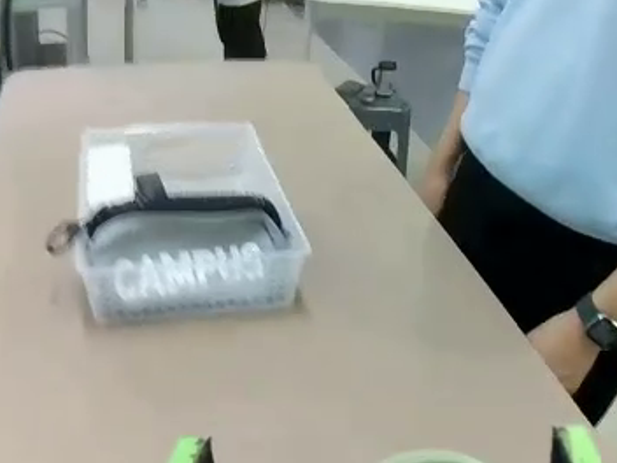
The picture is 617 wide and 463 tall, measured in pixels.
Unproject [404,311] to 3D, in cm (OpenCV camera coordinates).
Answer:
(9.8, 8.2, 64.5)

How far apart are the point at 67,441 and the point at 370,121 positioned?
2.023 meters

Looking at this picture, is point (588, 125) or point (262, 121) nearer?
point (588, 125)

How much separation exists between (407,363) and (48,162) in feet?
1.831

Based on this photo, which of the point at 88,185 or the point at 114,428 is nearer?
the point at 114,428

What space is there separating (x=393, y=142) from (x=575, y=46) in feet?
5.877

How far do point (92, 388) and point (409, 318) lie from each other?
31.8 centimetres

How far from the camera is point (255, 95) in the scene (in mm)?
1084

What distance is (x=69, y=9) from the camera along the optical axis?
91.87 inches

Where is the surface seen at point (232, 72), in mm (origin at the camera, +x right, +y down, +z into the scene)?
(-146, -299, 1164)

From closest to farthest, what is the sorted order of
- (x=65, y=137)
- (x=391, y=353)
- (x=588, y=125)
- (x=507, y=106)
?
(x=391, y=353) → (x=588, y=125) → (x=507, y=106) → (x=65, y=137)

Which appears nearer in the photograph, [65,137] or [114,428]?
[114,428]

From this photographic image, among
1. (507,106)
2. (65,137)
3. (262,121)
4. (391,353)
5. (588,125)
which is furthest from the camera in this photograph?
(262,121)

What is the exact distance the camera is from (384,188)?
85.9 centimetres

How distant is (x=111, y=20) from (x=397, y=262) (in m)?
2.990

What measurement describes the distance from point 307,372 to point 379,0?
5.130 ft

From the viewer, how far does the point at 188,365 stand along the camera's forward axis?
1.789 ft

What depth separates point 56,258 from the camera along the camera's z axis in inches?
25.66

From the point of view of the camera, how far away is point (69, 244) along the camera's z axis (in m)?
0.676

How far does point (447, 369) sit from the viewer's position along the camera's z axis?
580 millimetres

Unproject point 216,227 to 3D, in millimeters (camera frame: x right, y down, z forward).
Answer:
(-89, -4, 604)

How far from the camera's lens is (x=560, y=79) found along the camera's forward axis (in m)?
0.666

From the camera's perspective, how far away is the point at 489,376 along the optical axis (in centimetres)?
57.5
